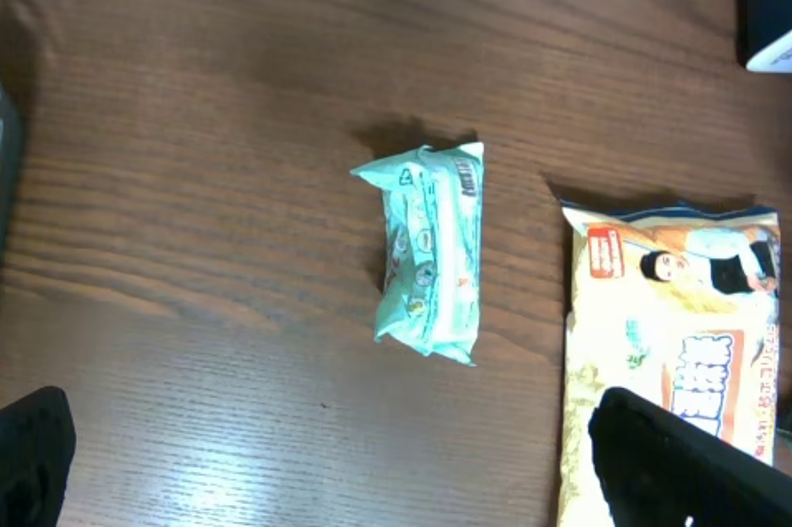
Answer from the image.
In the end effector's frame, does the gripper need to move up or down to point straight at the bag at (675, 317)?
down
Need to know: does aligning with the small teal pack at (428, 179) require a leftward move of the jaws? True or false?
false
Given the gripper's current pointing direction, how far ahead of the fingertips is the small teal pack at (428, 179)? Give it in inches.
7.6 in
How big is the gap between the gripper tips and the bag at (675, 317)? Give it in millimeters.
275 mm
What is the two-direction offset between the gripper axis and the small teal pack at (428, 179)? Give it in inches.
right 2.1 in / down 1.1 in
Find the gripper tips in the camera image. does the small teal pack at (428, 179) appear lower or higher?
higher
